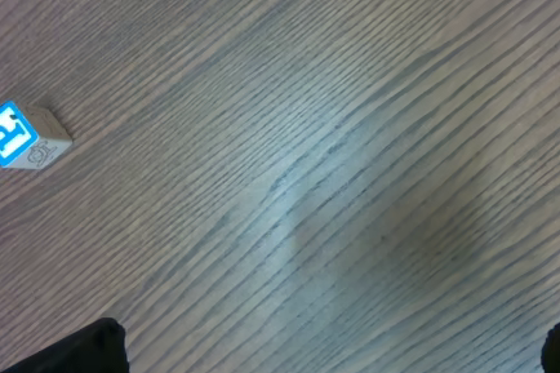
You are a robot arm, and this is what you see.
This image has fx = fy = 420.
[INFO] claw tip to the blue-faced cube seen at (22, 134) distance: 10 in
